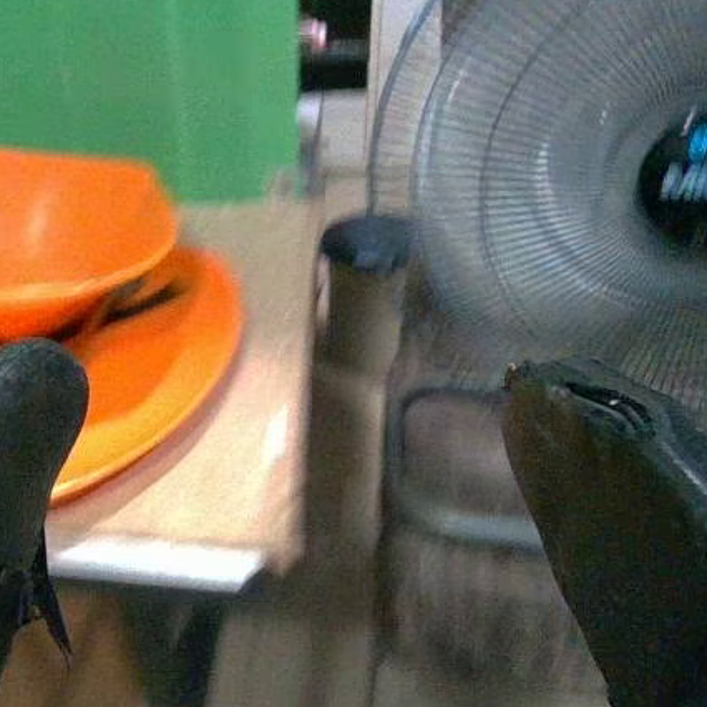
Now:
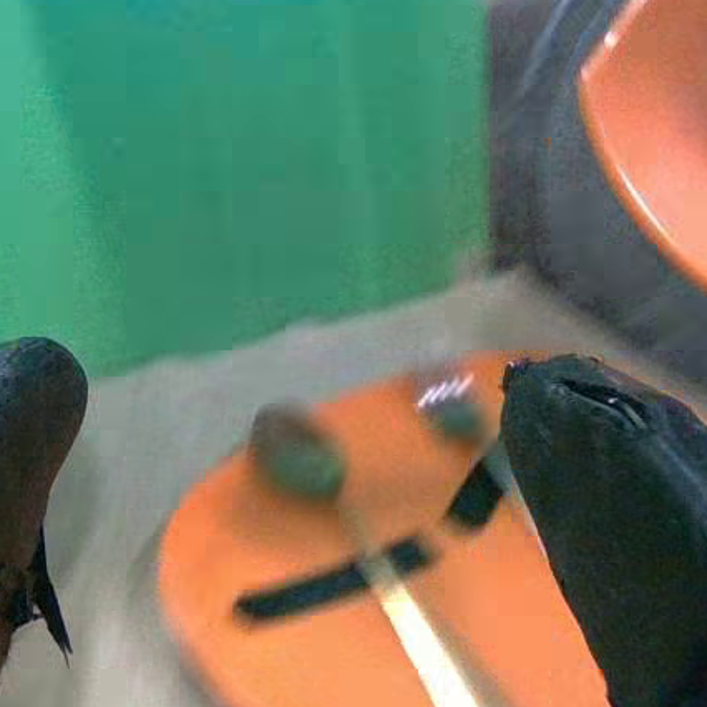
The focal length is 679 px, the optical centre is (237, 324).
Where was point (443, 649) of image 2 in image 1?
out of view
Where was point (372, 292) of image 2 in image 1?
[186, 189]
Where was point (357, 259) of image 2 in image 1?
[175, 156]
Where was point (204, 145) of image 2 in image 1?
[49, 26]
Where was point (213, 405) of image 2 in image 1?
hidden
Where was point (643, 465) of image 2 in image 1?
on the gripper
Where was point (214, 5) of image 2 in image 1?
out of view
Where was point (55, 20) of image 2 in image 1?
out of view
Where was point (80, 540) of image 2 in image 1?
out of view
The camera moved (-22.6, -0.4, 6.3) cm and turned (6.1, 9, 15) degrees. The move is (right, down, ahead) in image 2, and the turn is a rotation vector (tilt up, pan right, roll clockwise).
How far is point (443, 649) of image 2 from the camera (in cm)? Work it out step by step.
Match in image 1: out of view, so can't triangulate
Depth by eye ≈ 21.3 cm
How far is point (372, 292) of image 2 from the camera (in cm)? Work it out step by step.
Match in image 1: (186, 189)
Lens distortion: small
With the camera's turn undone = (186, 189) rotated by (-6.1, -9, -15) degrees = (55, 291)
Disparity in x = 55 - 372 = -317 px
Pixels from centre = 55 - 237 = -182 px
Depth = (focal length · move right - pixels from centre · move ahead) / disparity = (679 · (-22.6) - (-182) · 6.3) / (-317) = (-15345.4 - (-1146.6)) / (-317) = -14198.8 / (-317) = 44.8 cm
